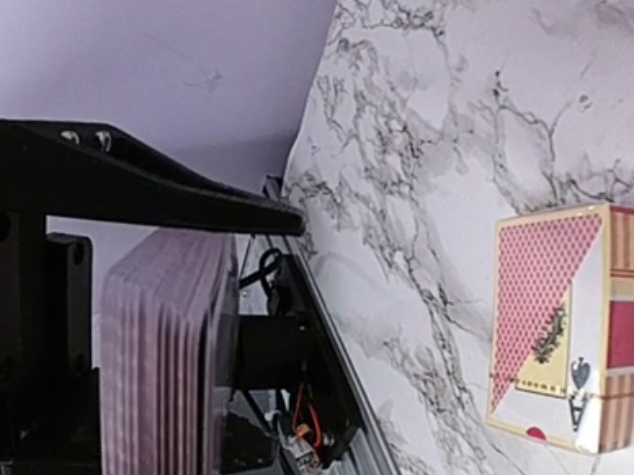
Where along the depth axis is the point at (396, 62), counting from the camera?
371 mm
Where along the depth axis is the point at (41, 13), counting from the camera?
438 mm
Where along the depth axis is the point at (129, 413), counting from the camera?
73 mm
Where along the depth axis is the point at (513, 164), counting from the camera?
259 mm
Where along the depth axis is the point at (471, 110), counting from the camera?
293 mm
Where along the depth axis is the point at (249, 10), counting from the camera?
503 mm
